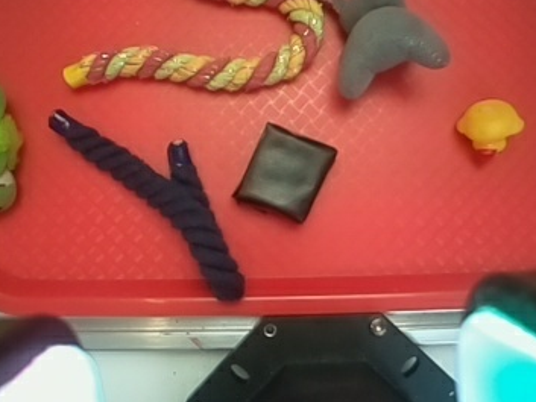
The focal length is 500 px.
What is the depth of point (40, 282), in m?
0.300
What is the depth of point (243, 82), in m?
0.304
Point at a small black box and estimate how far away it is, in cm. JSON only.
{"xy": [284, 172], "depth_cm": 29.4}
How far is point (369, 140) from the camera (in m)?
0.310
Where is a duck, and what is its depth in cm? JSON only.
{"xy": [489, 126], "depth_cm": 29.5}
